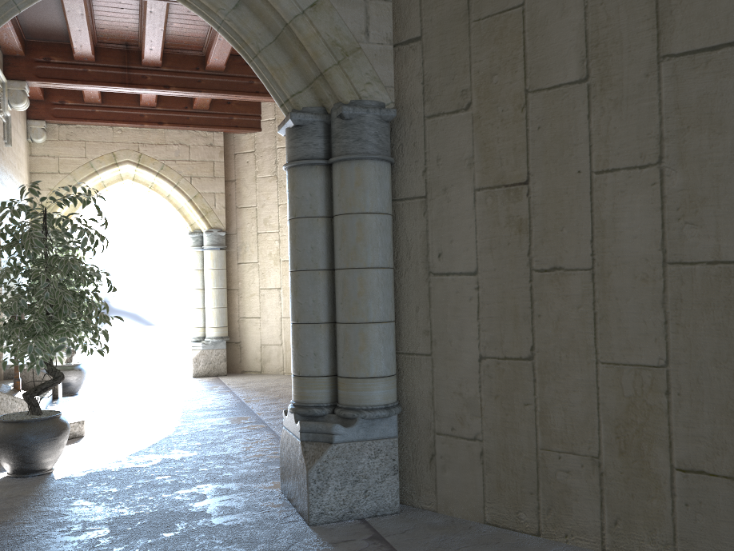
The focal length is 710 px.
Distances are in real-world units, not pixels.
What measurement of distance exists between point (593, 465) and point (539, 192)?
1.02 m

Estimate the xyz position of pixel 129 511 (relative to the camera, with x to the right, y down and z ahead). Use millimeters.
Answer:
(-1065, 1056, 3160)

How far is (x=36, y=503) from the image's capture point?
3.33 meters

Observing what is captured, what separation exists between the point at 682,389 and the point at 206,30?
5443 millimetres

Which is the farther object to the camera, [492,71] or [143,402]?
[143,402]

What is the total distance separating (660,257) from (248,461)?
2623mm

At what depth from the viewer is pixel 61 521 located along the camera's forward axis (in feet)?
9.97

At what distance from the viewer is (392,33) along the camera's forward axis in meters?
3.18

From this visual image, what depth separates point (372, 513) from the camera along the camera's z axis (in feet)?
9.73

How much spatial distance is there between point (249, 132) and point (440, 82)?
5.99m

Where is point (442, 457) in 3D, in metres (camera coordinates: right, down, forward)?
(0.32, 0.77, 2.99)

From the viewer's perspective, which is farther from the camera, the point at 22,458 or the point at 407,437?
the point at 22,458

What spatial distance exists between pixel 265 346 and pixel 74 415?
3528 millimetres

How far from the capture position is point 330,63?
3.00m

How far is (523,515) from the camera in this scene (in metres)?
2.72

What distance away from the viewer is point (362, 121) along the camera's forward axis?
301 centimetres

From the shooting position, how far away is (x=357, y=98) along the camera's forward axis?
3035 mm

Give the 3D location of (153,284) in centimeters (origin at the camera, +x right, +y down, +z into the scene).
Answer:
(-303, 13, 1010)

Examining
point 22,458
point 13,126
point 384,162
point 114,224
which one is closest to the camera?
point 384,162

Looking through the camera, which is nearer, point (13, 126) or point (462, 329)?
point (462, 329)

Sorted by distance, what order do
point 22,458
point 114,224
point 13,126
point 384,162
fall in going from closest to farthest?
1. point 384,162
2. point 22,458
3. point 13,126
4. point 114,224

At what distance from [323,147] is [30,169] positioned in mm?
6028

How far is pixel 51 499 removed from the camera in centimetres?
339
